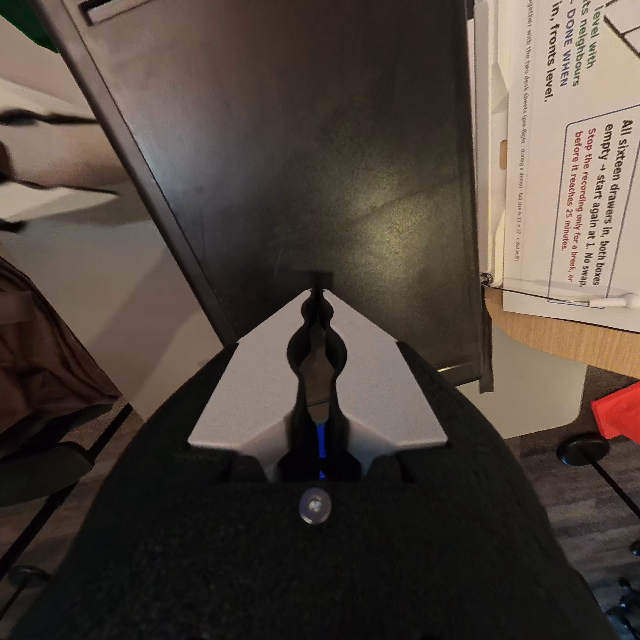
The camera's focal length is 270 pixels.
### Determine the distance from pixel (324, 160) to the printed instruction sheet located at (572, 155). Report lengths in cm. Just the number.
17.1

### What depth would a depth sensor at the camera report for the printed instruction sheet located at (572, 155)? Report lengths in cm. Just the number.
17.4

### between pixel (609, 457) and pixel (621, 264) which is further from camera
pixel (609, 457)

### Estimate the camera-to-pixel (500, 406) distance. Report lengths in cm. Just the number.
48.7

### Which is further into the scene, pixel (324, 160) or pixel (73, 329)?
pixel (73, 329)

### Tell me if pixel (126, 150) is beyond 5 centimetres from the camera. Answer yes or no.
Yes

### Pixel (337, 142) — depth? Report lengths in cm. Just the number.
12.2

